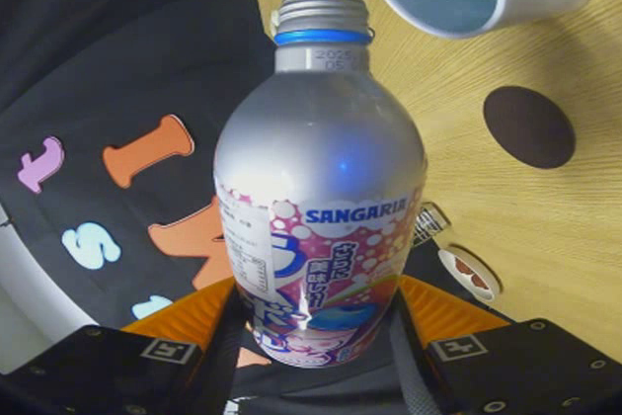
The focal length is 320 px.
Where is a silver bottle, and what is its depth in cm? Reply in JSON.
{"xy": [320, 163], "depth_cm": 7.4}
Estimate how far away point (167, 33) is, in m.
0.69
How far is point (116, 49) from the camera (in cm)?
67.0
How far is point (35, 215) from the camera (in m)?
0.69
